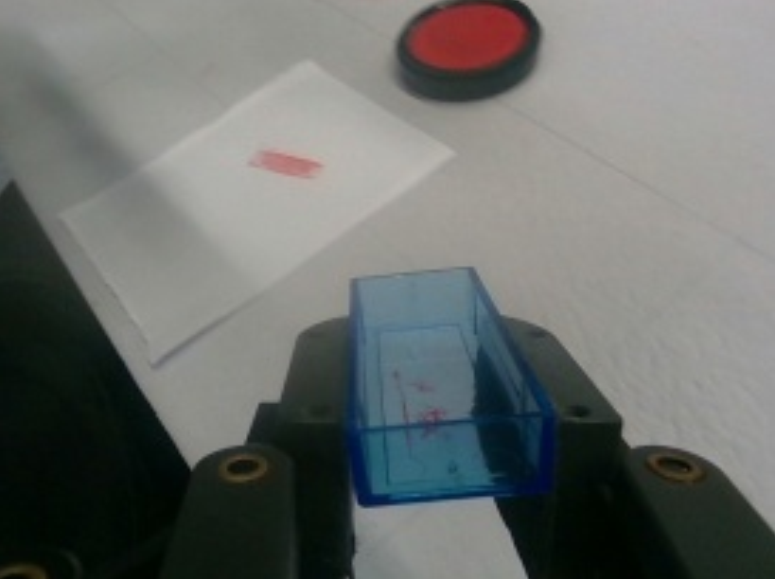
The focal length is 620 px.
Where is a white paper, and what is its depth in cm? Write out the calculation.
Pixel: (205, 228)
Endpoints: (111, 286), (386, 112)
Span in the image = √((386 - 111)² + (286 - 112)²) = 325 px
Real span ≈ 14.8 cm
Depth = focal length × real span / span in the image = 620 × 14.8 / 325 = 28.2 cm
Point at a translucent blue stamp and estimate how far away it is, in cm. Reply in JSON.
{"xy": [489, 432], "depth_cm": 7.7}
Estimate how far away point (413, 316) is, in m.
0.13
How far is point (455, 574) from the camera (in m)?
0.18
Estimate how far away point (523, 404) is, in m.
0.08
